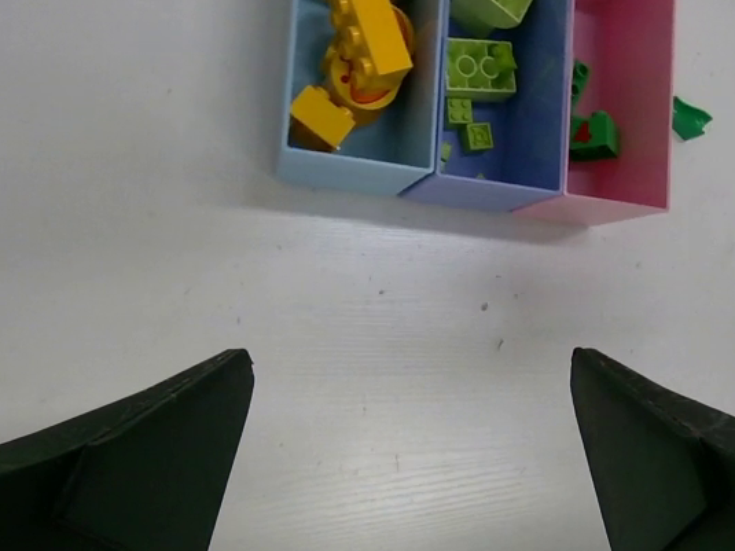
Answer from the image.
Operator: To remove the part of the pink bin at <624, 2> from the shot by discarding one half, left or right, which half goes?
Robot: right
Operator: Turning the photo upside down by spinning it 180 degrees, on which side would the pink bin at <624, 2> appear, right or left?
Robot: left
